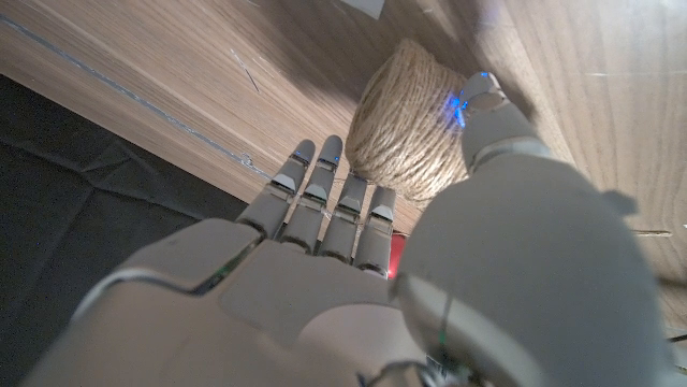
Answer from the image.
**Report the depth value at pixel (573, 24). [metres]**
0.106 meters.

**Tell me which of pixel (154, 204) and pixel (576, 54) sits nearer to the lens.**
Pixel (576, 54).

**What distance separates pixel (513, 87) from pixel (208, 154)? [metres]**
0.426 meters.

**Report the point-to-point distance between pixel (175, 146) and pixel (154, 204). [metres]**
0.174 meters.

**Tell me the distance from the viewpoint to pixel (175, 146). [metres]**
0.429 meters.

**Please tell me the depth of pixel (513, 87) as seen from the camera. [metres]**
0.138 meters.

**Range to pixel (208, 154)? [metres]**
0.405 meters.

**Report the depth value at pixel (67, 260). [metres]**
0.443 meters.

